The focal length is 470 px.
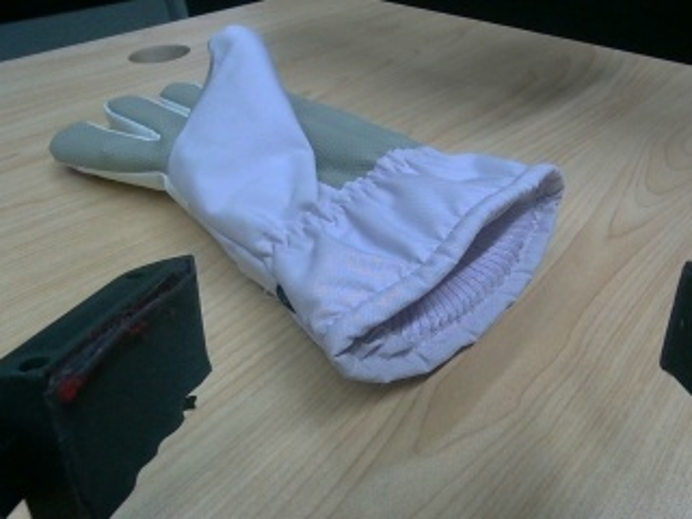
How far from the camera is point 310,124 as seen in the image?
0.22 m

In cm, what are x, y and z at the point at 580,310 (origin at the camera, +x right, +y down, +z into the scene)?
(8.5, 1.8, 16.3)

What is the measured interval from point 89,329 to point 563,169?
23.1 centimetres

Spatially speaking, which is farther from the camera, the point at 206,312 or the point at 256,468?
the point at 206,312

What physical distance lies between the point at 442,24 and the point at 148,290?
44.6 centimetres

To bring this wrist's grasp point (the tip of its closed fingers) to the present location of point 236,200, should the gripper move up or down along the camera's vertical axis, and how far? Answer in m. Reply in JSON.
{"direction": "up", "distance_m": 0.029}

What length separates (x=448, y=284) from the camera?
15.4 cm

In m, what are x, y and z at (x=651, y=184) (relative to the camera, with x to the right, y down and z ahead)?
(0.152, -0.037, 0.220)

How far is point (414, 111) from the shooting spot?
299 millimetres

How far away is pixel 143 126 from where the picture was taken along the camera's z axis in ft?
0.81

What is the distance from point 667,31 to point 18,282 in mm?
491

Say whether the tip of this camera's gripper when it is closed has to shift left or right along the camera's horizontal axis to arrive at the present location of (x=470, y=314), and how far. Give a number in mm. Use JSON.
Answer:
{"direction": "right", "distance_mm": 22}

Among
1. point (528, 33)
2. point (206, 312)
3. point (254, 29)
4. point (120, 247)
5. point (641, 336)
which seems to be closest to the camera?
point (641, 336)

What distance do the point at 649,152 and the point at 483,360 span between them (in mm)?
179

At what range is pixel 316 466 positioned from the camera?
13.0 centimetres

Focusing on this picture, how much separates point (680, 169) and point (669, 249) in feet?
0.24

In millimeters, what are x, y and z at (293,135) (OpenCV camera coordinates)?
(-22, -52, 198)

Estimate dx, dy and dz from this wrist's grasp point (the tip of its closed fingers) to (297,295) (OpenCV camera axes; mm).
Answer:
(-34, 3, 29)

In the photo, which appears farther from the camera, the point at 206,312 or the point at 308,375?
the point at 206,312

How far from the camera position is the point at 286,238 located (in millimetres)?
159

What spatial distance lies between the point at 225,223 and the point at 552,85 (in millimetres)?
264

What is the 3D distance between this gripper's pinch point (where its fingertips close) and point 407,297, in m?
0.02

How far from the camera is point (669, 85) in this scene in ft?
1.02

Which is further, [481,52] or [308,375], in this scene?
[481,52]

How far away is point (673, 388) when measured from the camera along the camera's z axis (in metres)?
0.14

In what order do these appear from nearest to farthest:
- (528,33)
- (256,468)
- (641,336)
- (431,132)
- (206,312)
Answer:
1. (256,468)
2. (641,336)
3. (206,312)
4. (431,132)
5. (528,33)

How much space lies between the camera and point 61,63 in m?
0.41
